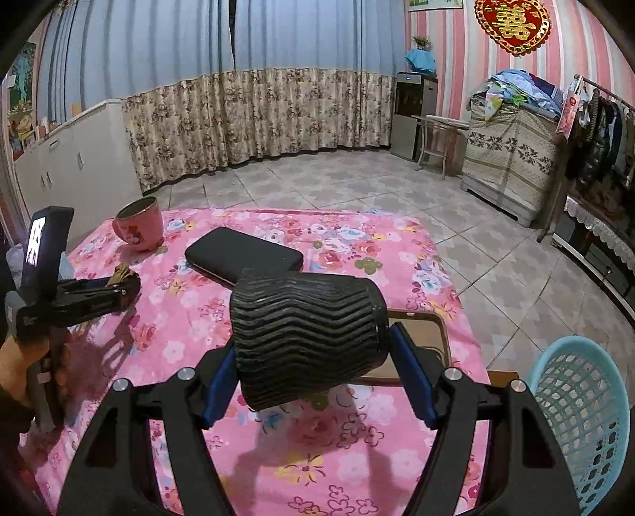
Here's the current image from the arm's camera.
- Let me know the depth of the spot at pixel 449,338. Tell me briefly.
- Looks like 8.1 in.
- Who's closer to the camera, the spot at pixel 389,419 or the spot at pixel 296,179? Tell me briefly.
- Looks like the spot at pixel 389,419.
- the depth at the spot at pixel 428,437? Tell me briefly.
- Close to 5.4 in.
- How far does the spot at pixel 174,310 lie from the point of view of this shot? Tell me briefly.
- Looks like 9.3 in.
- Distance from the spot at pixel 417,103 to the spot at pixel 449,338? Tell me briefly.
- Close to 106.0 in.
